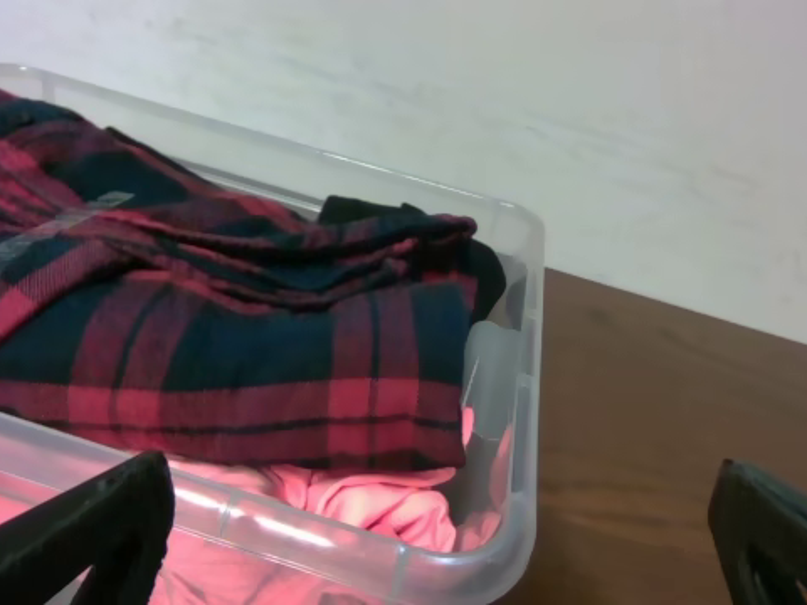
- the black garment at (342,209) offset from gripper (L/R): left by 6.5 centimetres
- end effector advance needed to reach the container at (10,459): 5.5 centimetres
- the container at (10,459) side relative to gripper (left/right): left
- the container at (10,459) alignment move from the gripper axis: left by 12.9 centimetres and down by 4.0 centimetres
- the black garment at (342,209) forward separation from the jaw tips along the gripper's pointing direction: 27.0 centimetres
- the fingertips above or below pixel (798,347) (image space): below
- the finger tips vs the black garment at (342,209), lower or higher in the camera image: lower
